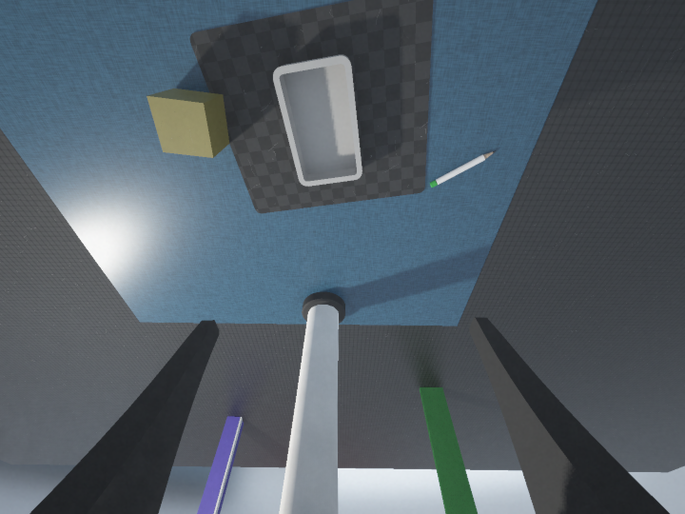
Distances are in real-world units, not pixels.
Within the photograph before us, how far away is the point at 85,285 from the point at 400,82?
202.5cm

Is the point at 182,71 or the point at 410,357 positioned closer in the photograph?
the point at 182,71

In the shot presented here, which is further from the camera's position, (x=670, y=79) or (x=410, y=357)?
(x=410, y=357)

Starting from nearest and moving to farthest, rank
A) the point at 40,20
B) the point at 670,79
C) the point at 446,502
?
the point at 40,20 → the point at 670,79 → the point at 446,502

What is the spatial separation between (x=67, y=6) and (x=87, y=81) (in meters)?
0.07

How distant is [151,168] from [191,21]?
19.7cm

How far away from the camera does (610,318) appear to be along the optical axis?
1.72 meters

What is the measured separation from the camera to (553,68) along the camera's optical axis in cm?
31.4

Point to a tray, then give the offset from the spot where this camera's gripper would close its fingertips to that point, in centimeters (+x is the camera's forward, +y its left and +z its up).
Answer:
[321,119], offset (23.5, 2.8, 20.2)

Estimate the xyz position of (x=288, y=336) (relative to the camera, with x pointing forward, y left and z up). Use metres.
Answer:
(1.862, 0.368, -0.543)

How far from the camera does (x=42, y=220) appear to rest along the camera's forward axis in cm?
130.1

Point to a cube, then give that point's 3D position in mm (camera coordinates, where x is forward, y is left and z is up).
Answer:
[189,122], at (298, 167, 148)

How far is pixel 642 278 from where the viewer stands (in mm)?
1502

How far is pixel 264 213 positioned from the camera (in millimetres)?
436

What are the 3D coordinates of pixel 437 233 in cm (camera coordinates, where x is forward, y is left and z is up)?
(45.7, -15.9, 3.9)

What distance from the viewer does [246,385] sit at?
2301 mm

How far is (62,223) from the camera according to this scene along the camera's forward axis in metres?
1.31

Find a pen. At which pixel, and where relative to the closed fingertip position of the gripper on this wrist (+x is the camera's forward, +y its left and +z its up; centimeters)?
[460, 169], offset (27.1, -16.5, 14.9)

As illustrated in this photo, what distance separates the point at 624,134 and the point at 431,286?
1163mm

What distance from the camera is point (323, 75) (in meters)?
0.32
